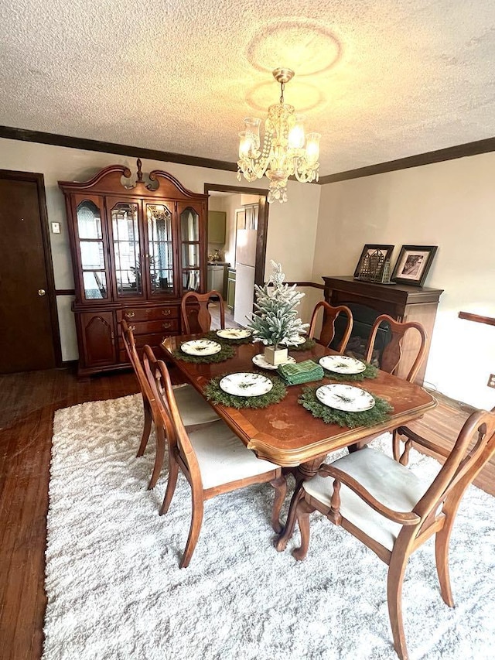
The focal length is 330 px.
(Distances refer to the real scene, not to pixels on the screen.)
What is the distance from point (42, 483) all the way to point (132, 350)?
104 cm

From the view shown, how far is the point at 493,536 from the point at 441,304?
2.05m

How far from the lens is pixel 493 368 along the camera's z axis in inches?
112

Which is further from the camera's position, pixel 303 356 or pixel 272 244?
pixel 272 244

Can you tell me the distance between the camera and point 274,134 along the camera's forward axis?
1954 mm

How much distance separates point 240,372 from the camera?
5.85 ft

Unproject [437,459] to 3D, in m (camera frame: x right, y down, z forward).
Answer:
(1.34, 0.91, 2.33)

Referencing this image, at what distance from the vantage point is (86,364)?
11.0 ft

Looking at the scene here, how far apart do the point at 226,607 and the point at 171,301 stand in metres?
2.76

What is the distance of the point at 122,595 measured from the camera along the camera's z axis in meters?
1.37

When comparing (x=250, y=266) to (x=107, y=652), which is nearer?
(x=107, y=652)

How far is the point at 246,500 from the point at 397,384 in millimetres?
1057

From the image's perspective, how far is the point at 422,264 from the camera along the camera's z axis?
3.25 metres

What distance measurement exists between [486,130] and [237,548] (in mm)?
3286

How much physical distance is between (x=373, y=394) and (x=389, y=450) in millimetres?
1002

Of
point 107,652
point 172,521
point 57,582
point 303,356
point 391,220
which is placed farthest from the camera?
point 391,220

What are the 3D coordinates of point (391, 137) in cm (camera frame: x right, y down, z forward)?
(120, -160, 276)

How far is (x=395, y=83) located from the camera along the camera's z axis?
186 cm

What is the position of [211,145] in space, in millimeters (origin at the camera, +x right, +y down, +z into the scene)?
(-348, -1790, 3215)

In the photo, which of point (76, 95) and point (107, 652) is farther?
point (76, 95)

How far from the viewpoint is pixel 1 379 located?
3365 mm

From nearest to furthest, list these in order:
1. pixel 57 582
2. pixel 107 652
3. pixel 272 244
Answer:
pixel 107 652
pixel 57 582
pixel 272 244

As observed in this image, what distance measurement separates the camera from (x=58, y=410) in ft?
9.14
